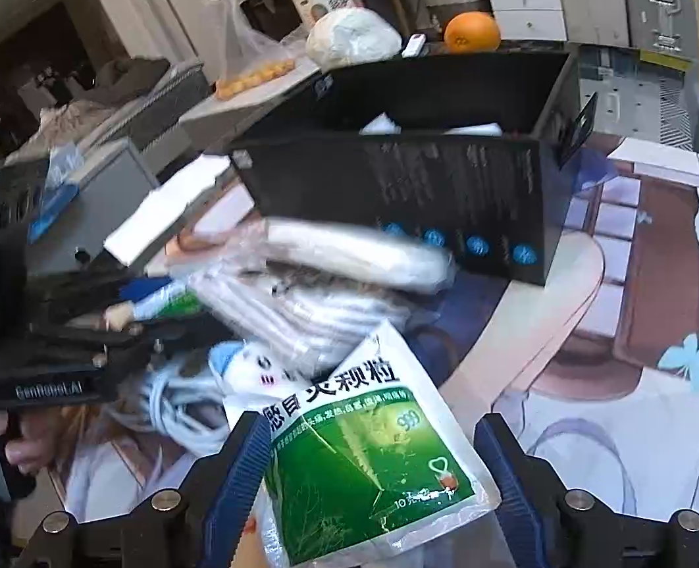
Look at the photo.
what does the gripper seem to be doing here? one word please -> grasping
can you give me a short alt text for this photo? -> gripper at a green and white medicine packet
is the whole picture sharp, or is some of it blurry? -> partly blurry, especially mid-frame
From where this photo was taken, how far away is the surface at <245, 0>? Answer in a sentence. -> The surface at <245, 0> sits 99.2 cm from the camera.
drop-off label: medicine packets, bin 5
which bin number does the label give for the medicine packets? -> the label says they go in bin 5.
